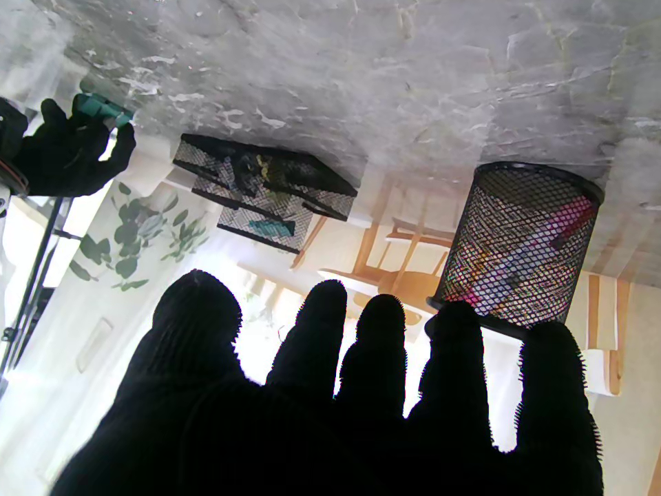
- Can you tell me which is farther away, the point at (5, 71) or the point at (635, 120)?
- the point at (5, 71)
- what is distance between the point at (5, 71) and the point at (371, 111)
Use cm.
- ~51.9 centimeters
- Find the depth of the point at (399, 229). Use cm.
- ~65.5 centimeters
- Need depth of the point at (371, 111) from the camera. Use cm.
- ~22.1 centimeters
- Compute the depth of the point at (83, 334) in camera coordinates. Use cm.
- ~105.3 centimeters
- If I'm looking through this camera, how far away is the point at (417, 126) (cm)?
- ~21.7 centimeters
- Depth estimate for the point at (164, 104), please. Use cm.
- ~37.7 centimeters
